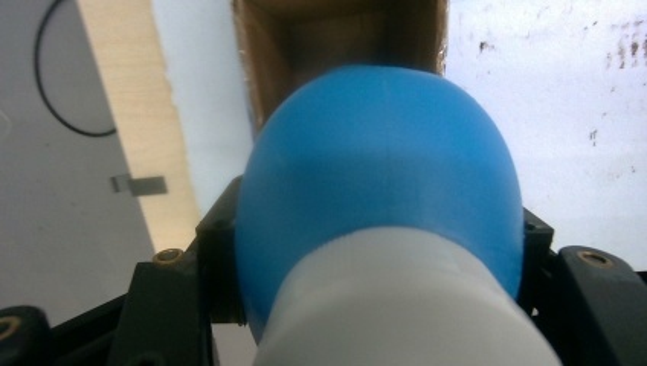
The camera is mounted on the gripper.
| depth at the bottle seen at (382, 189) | 7.5 cm. |
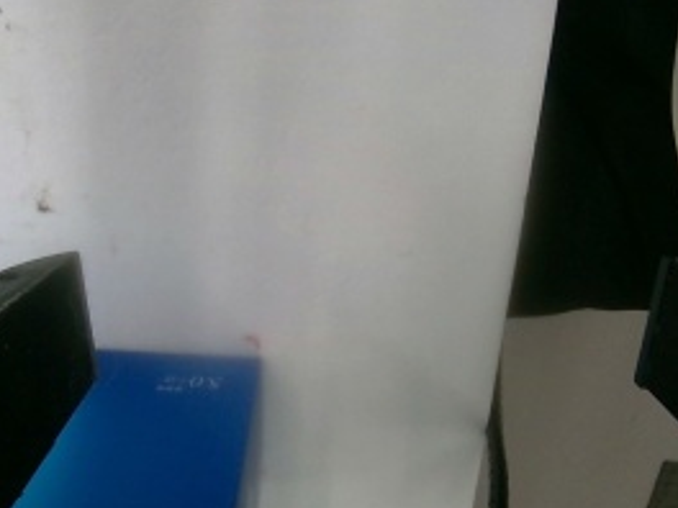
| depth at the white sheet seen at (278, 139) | 28.3 cm. |
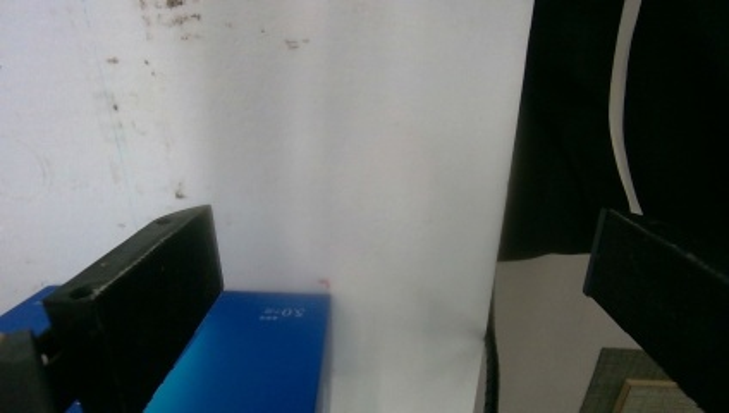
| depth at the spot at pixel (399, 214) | 29.9 cm. |
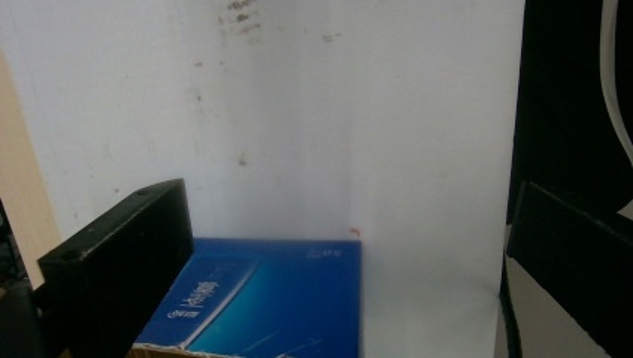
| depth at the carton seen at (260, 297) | 24.9 cm. |
